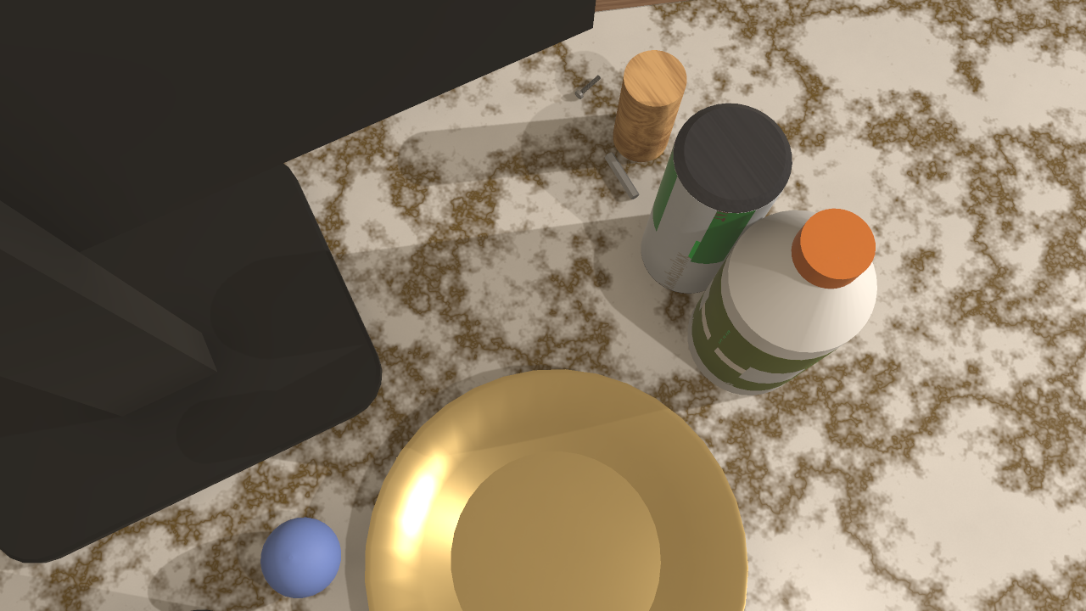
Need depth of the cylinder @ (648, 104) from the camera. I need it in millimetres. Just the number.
467
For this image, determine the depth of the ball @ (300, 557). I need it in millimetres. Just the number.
432
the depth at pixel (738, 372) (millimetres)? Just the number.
452
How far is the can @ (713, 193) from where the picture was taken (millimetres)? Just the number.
383
